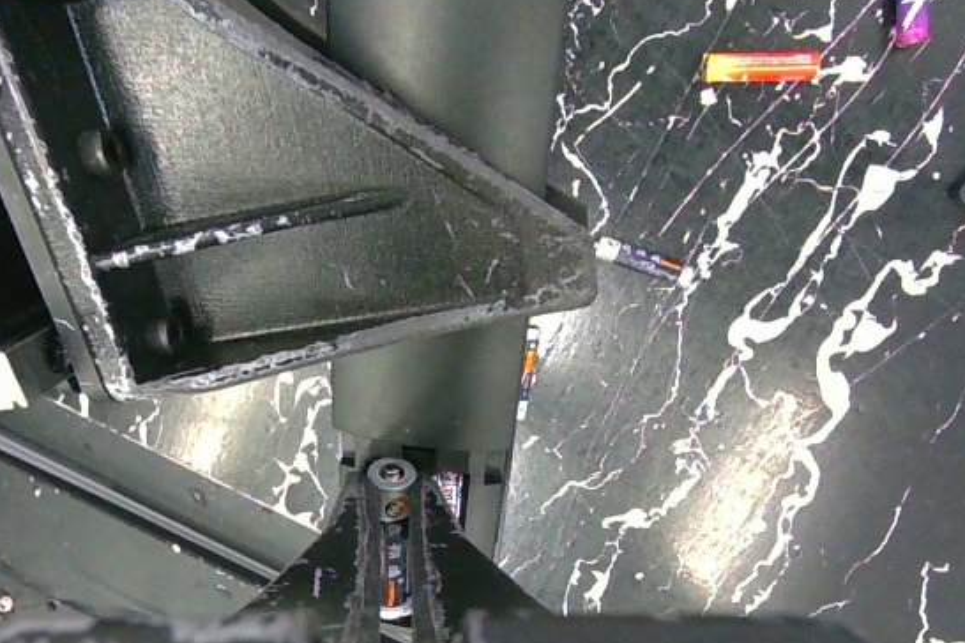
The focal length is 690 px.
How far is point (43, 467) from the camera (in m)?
0.366
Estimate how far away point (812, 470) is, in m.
0.317
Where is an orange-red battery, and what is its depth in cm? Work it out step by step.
Position in the image: (782, 66)
Edges: (704, 68), (818, 66)
Size in pixels = √((818 - 704)² + (68 - 66)²) = 114 px
Actual size ≈ 4.4 cm
Distance from the camera = focal length × actual size / size in pixels = 690 × 4.4 / 114 = 26.6 cm
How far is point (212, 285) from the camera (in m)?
0.119
